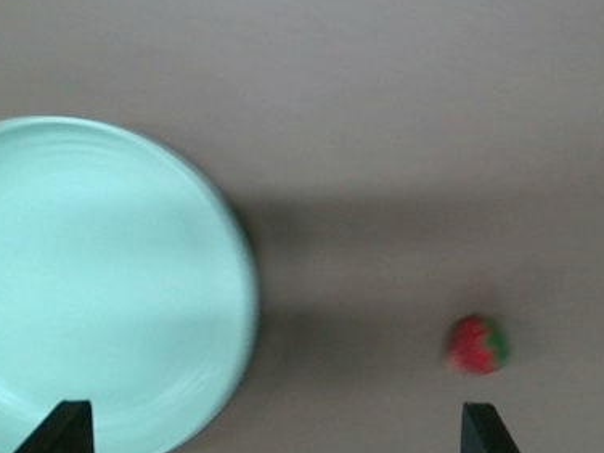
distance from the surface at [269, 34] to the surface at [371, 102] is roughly 0.07 m
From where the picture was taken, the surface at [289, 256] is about 0.35 m away.
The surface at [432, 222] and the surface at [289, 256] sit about 0.08 m from each other.
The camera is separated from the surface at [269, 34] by 0.32 m.
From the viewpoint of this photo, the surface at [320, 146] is 0.34 m away.
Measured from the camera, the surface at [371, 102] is 0.33 m away.
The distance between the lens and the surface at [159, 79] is 0.33 m.
